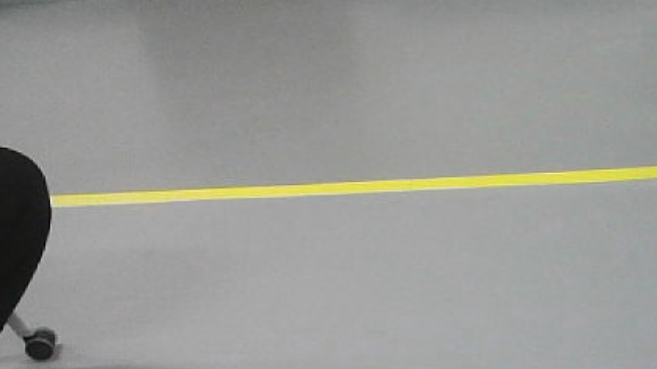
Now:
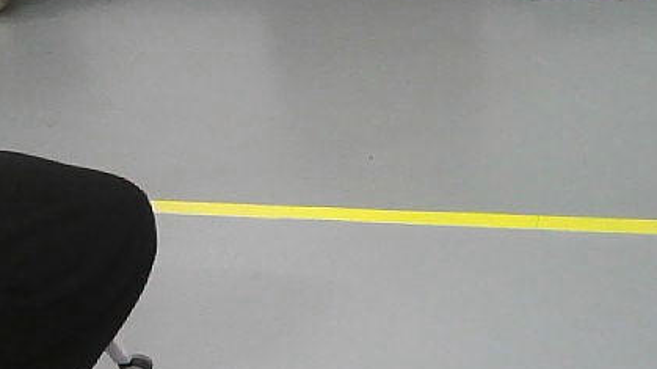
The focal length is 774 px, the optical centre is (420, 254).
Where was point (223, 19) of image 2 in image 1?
[97, 28]
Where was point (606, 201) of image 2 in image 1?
[469, 163]
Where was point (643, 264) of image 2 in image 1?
[502, 211]
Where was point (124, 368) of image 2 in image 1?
[29, 340]
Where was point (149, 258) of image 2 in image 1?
[45, 225]
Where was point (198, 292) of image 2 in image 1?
[95, 273]
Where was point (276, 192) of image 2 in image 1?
[164, 179]
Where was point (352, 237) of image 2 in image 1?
[240, 213]
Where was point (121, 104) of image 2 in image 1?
[0, 112]
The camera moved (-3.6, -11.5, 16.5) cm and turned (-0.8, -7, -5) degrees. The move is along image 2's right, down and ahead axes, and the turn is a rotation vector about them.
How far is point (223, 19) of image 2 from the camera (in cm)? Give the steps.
Same point in image 1: (97, 28)
Lens distortion: small
Corrected for the turn = (97, 28) rotated by (0.8, 7, 5) degrees = (222, 3)
Disparity in y = 3 - 19 = -16 px
Pixels from centre = 3 - 254 = -251 px
Depth = (focal length * move down - pixels from centre * move ahead) / disparity = (774 * (-11.5) - (-251) * 16.5) / (-16) = (-8901 - (-4141.5)) / (-16) = -4759.5 / (-16) = 297.5 cm
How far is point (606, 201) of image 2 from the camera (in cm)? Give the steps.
Same point in image 1: (469, 163)
Lens distortion: small
Corrected for the turn = (469, 163) rotated by (0.8, 7, 5) degrees = (574, 159)
Disparity in y = 159 - 201 = -42 px
Pixels from centre = 159 - 254 = -95 px
Depth = (focal length * move down - pixels from centre * move ahead) / disparity = (774 * (-11.5) - (-95) * 16.5) / (-42) = (-8901 - (-1567.5)) / (-42) = -7333.5 / (-42) = 174.6 cm
